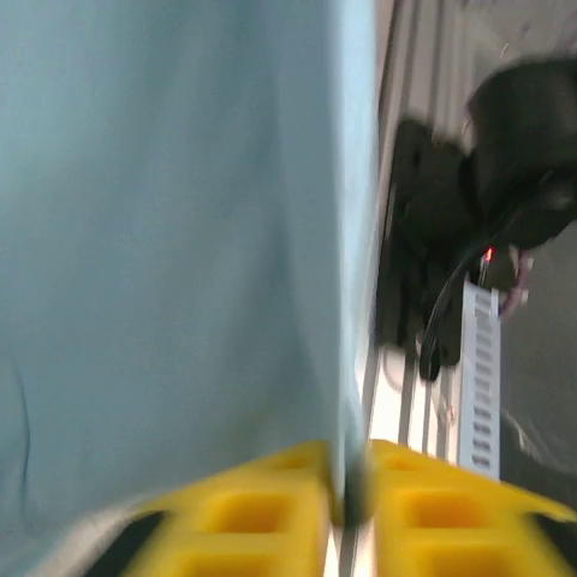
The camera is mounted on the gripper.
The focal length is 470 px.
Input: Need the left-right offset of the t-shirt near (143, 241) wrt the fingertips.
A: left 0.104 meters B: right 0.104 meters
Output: A
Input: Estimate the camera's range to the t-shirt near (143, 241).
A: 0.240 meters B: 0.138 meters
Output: A
